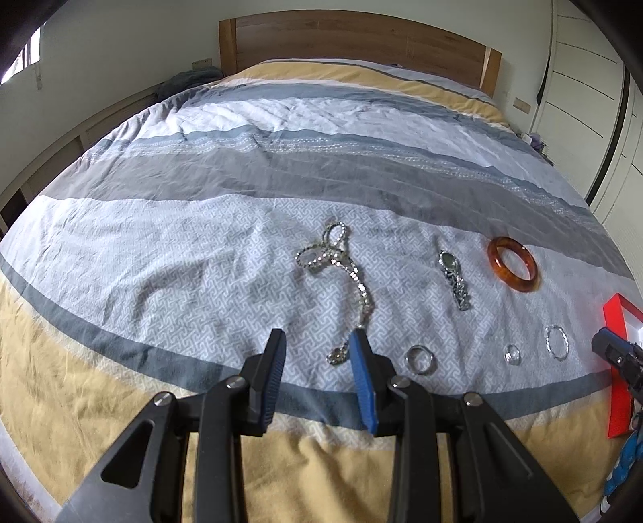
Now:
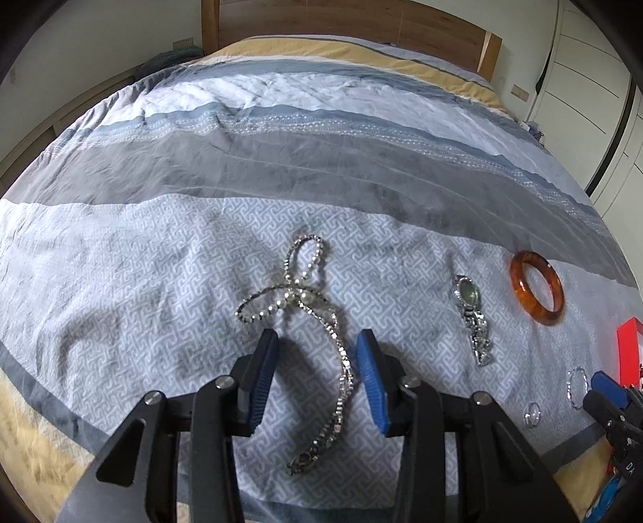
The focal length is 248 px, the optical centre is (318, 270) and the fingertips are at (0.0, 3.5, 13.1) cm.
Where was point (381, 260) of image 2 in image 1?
[385, 238]
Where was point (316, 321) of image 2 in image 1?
[344, 270]
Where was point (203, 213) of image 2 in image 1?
[261, 207]
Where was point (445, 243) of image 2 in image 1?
[432, 229]
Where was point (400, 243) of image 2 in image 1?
[398, 228]
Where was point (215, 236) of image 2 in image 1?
[273, 220]
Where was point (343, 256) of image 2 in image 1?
[360, 236]
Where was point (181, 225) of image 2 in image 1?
[245, 214]
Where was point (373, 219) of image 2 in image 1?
[380, 213]
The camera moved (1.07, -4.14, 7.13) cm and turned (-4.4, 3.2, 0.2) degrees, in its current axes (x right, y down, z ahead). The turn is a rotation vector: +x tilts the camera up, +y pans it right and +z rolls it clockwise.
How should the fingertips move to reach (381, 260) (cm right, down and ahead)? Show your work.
Same point in image 1: (385, 238)
Lens distortion: small
Corrected for the turn = (385, 238) rotated by (4.4, -3.2, -0.2) degrees = (371, 219)
Shift in y = 219 − 260 = -41 px
Pixels from centre = 219 − 270 = -51 px
Depth = (focal length × move down − pixels from centre × move ahead) / shift = (248 × (-4.14) − (-51) × 7.13) / (-41) = (-1026.72 − (-363.63)) / (-41) = -663.09 / (-41) = 16.2 cm
Right of the camera = (x − centre x) × depth / focal length = (381 − 318) × 16.2 / 248 = 4.1 cm
Down from the camera = (y − centre y) × depth / focal length = (260 − 270) × 16.2 / 248 = -0.7 cm
From the fingertips = (right, down, depth) − fingertips = (4.1, -0.7, 16.2) − (0.0, 3.5, 13.1) = (4.1, -4.2, 3.1) cm
Between the fingers? no
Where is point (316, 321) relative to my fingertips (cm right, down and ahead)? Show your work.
Same point in image 1: (344, 270)
Lens distortion: small
Corrected for the turn = (344, 270) rotated by (4.4, -3.2, -0.2) degrees = (330, 251)
Shift in y = 251 − 321 = -70 px
Pixels from centre = 251 − 270 = -19 px
Depth = (focal length × move down − pixels from centre × move ahead) / shift = (248 × (-4.14) − (-19) × 7.13) / (-70) = (-1026.72 − (-135.47)) / (-70) = -891.25 / (-70) = 12.7 cm
Right of the camera = (x − centre x) × depth / focal length = (316 − 318) × 12.7 / 248 = -0.1 cm
Down from the camera = (y − centre y) × depth / focal length = (321 − 270) × 12.7 / 248 = 2.6 cm
From the fingertips = (right, down, depth) − fingertips = (-0.1, 2.6, 12.7) − (0.0, 3.5, 13.1) = (-0.1, -0.9, -0.4) cm
Between the fingers? yes
